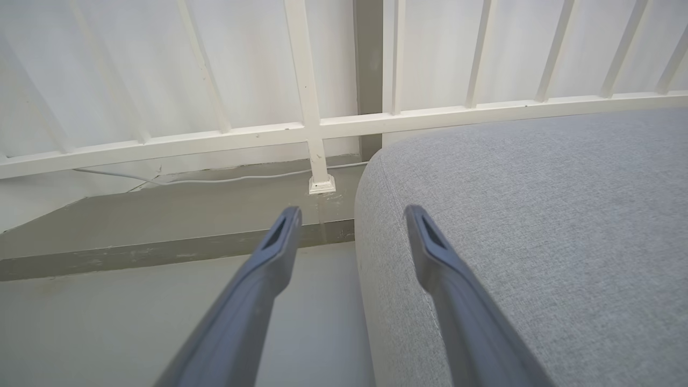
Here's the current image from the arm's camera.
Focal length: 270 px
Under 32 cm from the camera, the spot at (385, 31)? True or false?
false

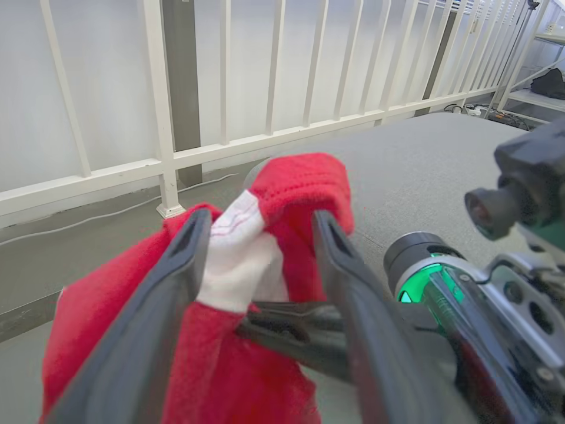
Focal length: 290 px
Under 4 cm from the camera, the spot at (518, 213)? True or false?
false

